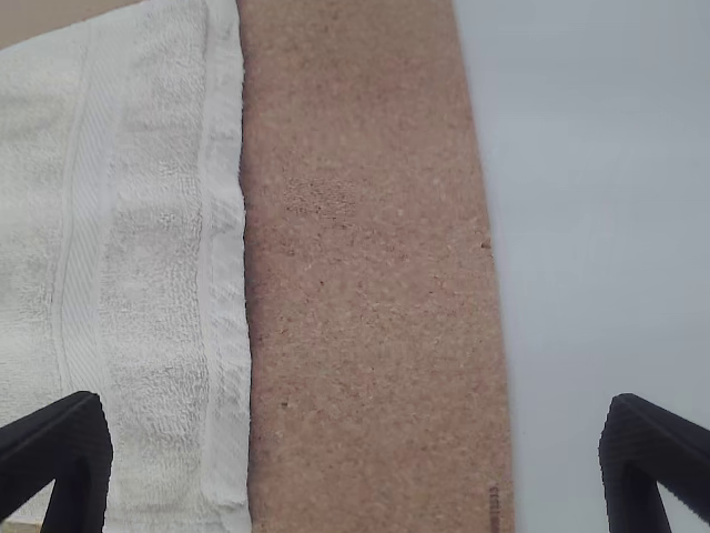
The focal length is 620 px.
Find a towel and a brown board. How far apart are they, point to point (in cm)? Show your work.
Towel: pixel (122, 204), depth ≈ 25.0 cm
Brown board: pixel (381, 402), depth ≈ 22.6 cm
Difference in the image plane ≈ 13.8 cm
Depth difference = 25.0 - 22.6 = 2.4 cm
Total distance = √(difference in the image plane² + depth difference²) = √(13.8² + 2.4²) = 14.0 cm
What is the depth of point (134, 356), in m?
0.231
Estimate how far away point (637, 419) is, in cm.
8.5
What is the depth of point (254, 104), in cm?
26.1
